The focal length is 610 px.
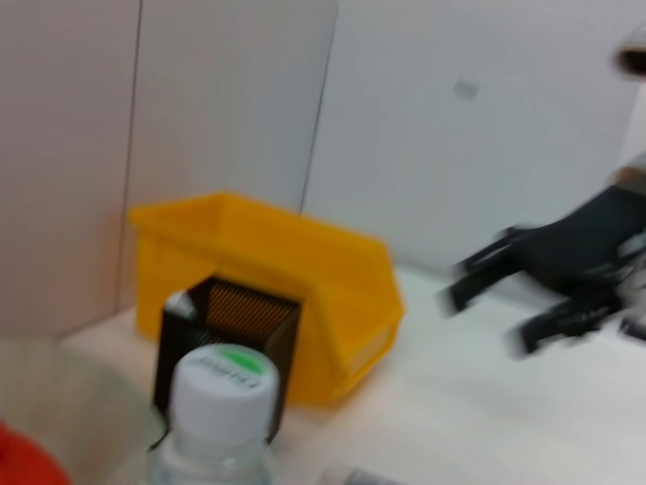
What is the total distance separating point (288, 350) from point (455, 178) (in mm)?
514

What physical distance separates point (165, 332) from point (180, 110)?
277mm

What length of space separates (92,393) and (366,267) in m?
0.267

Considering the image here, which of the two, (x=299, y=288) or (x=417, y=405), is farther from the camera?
(x=417, y=405)

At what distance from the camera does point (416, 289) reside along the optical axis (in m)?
0.803

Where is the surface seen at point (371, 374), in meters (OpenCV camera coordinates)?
(0.051, 0.120, 0.570)

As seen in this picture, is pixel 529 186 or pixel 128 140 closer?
pixel 128 140

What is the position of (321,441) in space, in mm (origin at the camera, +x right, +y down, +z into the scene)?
(4, 147, 462)

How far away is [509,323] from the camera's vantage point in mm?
749

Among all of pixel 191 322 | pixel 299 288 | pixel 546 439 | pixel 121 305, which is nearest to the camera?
pixel 191 322

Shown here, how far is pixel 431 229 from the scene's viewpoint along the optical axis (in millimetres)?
883

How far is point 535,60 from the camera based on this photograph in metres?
0.785

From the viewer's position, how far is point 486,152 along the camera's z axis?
2.728 feet

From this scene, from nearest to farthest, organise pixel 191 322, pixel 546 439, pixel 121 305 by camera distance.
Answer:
pixel 191 322, pixel 546 439, pixel 121 305

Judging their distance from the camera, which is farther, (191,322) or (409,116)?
(409,116)

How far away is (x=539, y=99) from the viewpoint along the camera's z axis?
793mm

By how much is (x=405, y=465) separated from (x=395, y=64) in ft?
1.880

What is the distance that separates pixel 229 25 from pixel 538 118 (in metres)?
0.416

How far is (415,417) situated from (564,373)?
8.65 inches

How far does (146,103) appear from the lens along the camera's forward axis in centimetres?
54.3

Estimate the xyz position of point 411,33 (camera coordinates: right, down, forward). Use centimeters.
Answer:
(12.8, -28.5, 83.4)

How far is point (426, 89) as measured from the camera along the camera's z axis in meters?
0.842

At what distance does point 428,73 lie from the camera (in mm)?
836
